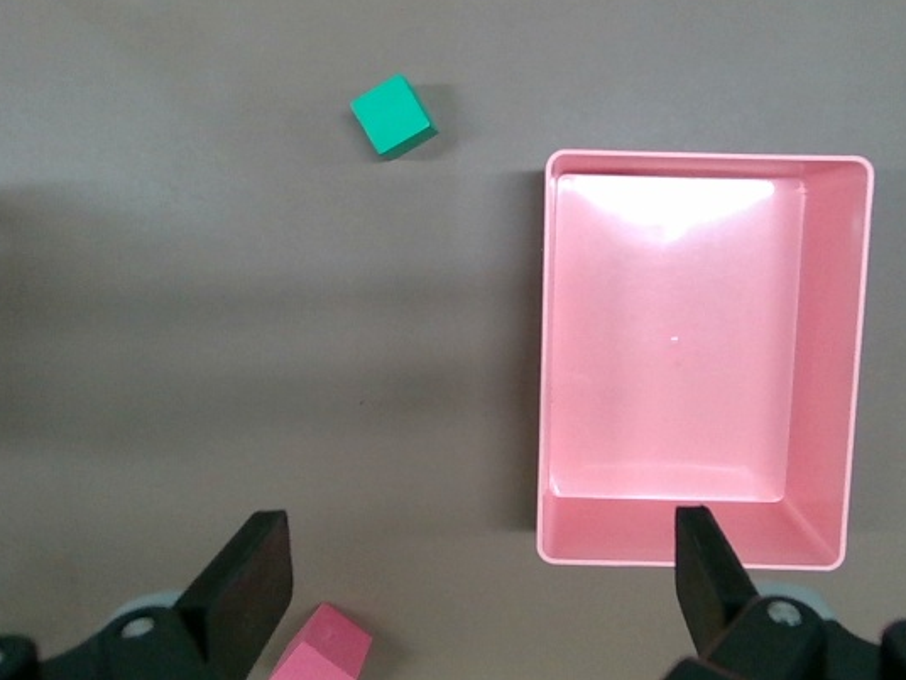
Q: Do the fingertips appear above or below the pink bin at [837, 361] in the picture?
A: below
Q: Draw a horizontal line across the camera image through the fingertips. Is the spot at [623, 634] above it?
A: no
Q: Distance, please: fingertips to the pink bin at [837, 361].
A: approximately 17.3 inches
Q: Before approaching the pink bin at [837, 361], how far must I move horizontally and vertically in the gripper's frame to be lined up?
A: right 10.3 inches, down 1.8 inches
